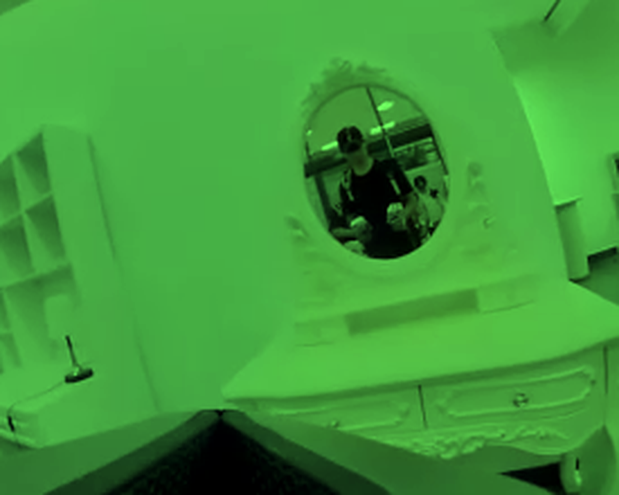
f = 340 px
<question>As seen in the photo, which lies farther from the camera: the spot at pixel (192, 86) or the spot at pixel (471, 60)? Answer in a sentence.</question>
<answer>Given the spot at pixel (192, 86) and the spot at pixel (471, 60), the farther one from the lens is the spot at pixel (192, 86).</answer>
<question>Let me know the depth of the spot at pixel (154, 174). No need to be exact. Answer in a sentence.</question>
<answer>The camera is separated from the spot at pixel (154, 174) by 51 inches.</answer>
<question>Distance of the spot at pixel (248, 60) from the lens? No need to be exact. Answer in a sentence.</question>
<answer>Measured from the camera, the spot at pixel (248, 60) is 45 inches away.</answer>
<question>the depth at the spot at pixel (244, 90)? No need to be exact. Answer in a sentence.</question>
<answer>The distance between the lens and the spot at pixel (244, 90) is 46 inches.</answer>
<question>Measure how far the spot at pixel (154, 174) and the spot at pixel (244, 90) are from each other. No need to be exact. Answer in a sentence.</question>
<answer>Measured in 3D, the distance from the spot at pixel (154, 174) to the spot at pixel (244, 90) is 20 inches.</answer>
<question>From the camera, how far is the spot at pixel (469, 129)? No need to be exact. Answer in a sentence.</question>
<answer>Measured from the camera, the spot at pixel (469, 129) is 40 inches away.</answer>
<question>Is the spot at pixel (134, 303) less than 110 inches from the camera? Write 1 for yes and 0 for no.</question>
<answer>1</answer>
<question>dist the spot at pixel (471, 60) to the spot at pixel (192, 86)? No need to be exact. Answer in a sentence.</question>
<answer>In the real scene, the spot at pixel (471, 60) and the spot at pixel (192, 86) are separated by 39 inches, point to point.</answer>
